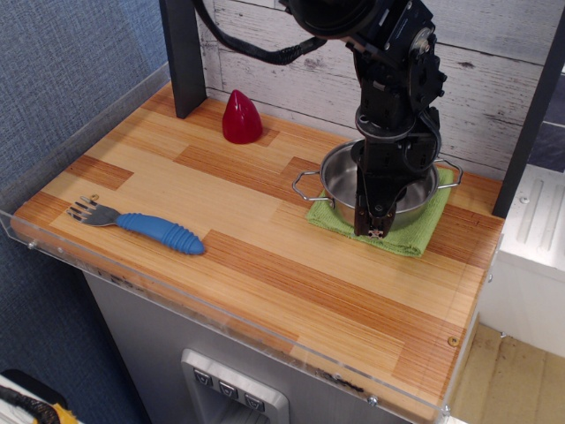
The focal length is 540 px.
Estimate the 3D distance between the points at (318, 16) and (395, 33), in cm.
5.4
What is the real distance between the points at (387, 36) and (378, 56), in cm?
1.2
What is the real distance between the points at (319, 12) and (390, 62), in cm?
6.5
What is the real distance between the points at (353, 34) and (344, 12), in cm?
1.2
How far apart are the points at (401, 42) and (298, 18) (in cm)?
6.4
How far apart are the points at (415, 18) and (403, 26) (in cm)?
1.0
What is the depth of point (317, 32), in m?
0.253
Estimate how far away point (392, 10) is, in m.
0.279
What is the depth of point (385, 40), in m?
0.281
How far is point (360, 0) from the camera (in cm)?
23.4
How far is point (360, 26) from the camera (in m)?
0.243
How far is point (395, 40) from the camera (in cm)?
28.3
